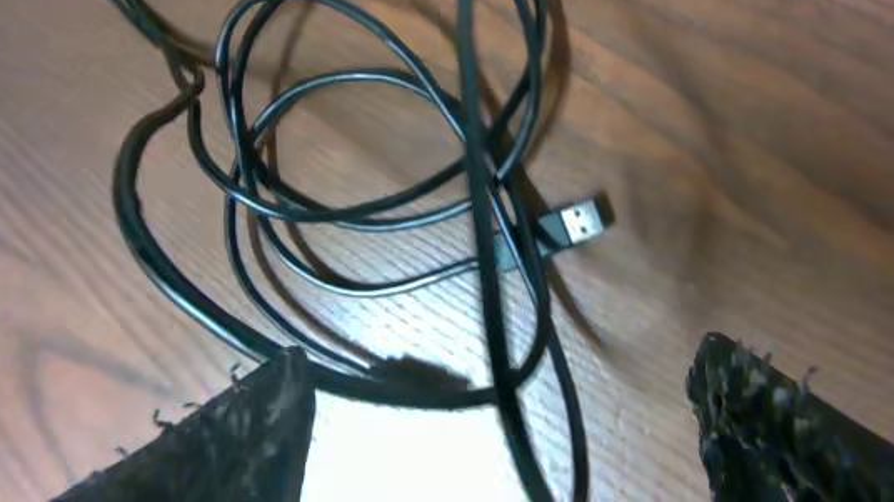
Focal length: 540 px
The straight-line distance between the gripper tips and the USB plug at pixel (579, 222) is 10.6 cm.
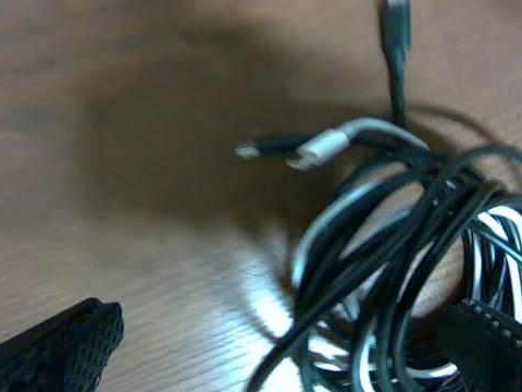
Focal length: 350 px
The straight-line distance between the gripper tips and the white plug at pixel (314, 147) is 7.8 cm.
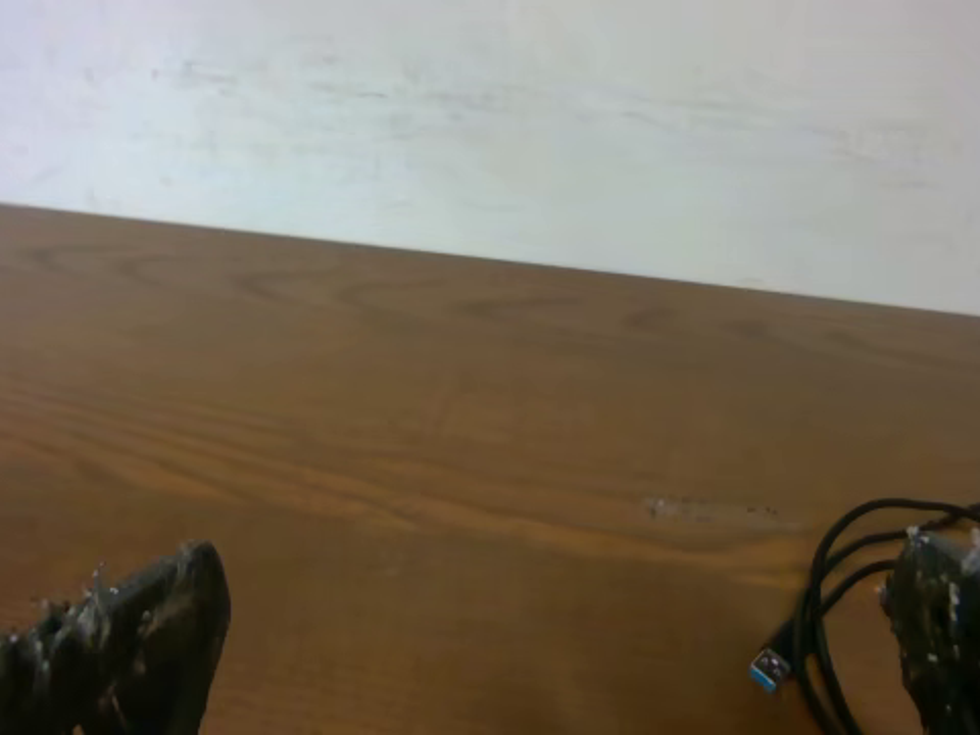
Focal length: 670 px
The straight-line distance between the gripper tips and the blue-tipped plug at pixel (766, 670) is 22.1 cm.
